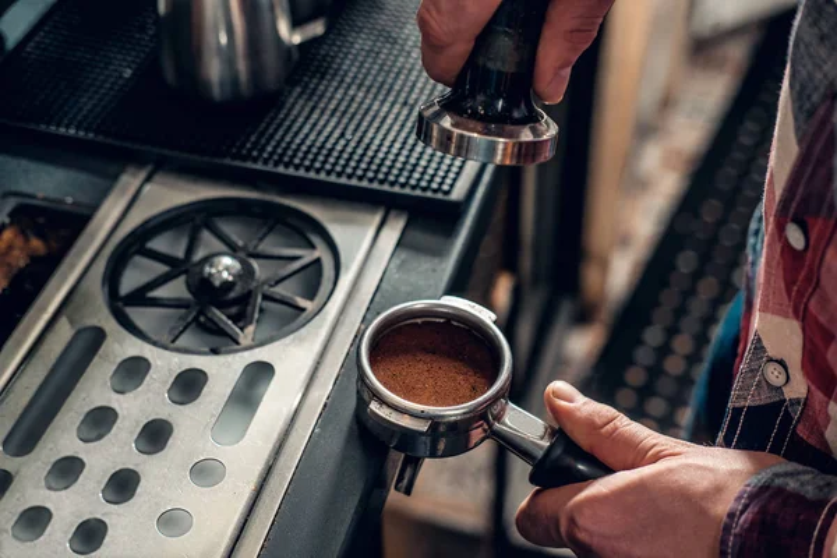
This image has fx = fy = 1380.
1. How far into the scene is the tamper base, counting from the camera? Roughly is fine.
The estimated depth of the tamper base from the camera is 565 millimetres.
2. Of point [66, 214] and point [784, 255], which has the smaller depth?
Of the two, point [66, 214] and point [784, 255], the one nearest the camera is point [784, 255].
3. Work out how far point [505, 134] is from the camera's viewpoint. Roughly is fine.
From the viewpoint of this photo, point [505, 134] is 569 millimetres away.
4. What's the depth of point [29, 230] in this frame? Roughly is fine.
The camera is separated from point [29, 230] by 695 millimetres.
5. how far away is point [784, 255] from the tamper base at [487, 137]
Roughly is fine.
Going straight from the tamper base at [487, 137] to point [784, 255] covers 127 millimetres.
